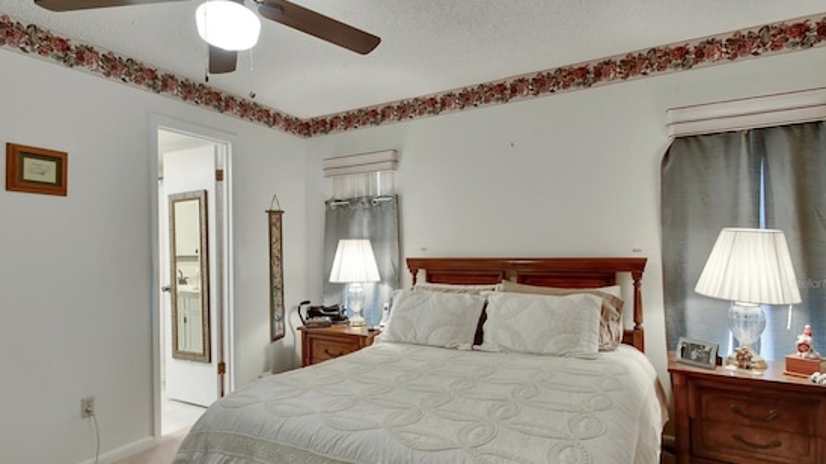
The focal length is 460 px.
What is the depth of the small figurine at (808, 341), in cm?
226.4
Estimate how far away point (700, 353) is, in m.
2.484
